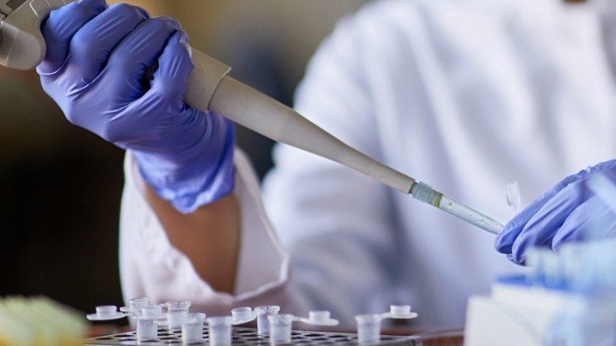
The camera sees the blue nitrile glove at <135, 95> at a depth of 96.3 cm.
The white lab coat at <506, 109> has a depth from the camera of 131.5 cm.
